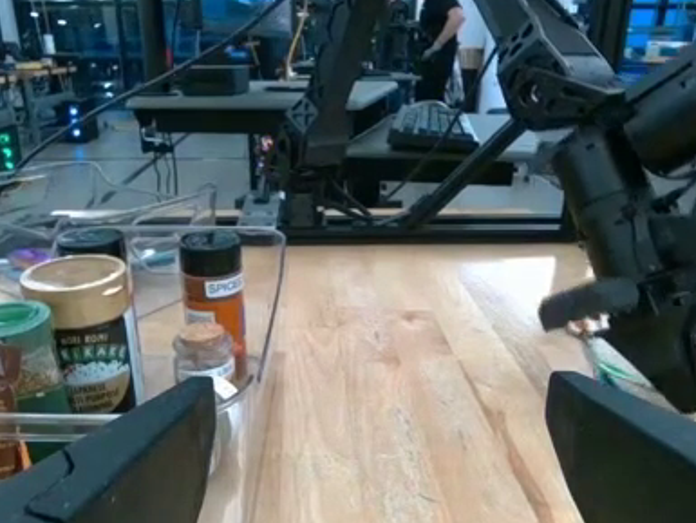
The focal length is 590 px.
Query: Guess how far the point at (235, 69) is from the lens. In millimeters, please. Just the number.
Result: 1152
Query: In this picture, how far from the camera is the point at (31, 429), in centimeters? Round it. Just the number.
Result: 22
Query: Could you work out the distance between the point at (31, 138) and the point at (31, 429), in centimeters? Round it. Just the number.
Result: 543
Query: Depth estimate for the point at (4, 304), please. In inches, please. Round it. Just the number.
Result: 11
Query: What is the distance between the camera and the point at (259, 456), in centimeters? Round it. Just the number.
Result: 36
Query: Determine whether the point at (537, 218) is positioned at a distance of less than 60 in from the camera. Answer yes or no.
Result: Yes
